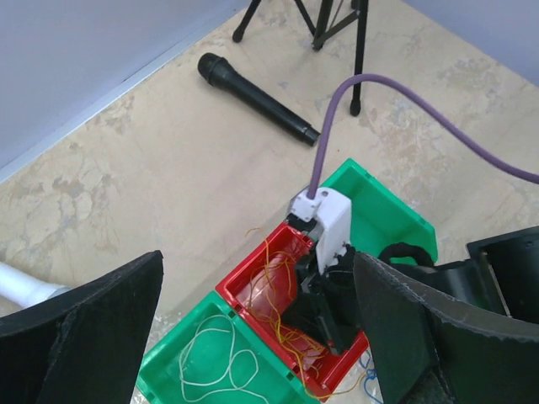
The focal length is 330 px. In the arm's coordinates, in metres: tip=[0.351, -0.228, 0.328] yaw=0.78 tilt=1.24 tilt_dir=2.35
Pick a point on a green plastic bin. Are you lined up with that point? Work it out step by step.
Green plastic bin: pixel (274, 382)
Spot straight below the gripper: (258, 313)
Error right in the picture ≈ 0.021 m
Error up in the picture ≈ -0.081 m
Picture right, in the arm's axes = (cos(yaw), sin(yaw)) = (cos(0.78), sin(0.78)) = (0.711, 0.703)
Picture up, in the arm's axes = (-sin(yaw), cos(yaw)) = (-0.703, 0.711)
Move = error right × picture right + error up × picture up = 0.021 × (0.711, 0.703) + (-0.081) × (-0.703, 0.711) = (0.072, -0.043) m
Goal = tip + move = (0.351, -0.228) + (0.072, -0.043) = (0.423, -0.271) m
Distance to move = √(0.072² + (-0.043)²) = 0.084 m
Lined up (within 0.02 m)? 0.084 ≥ 0.02, so no
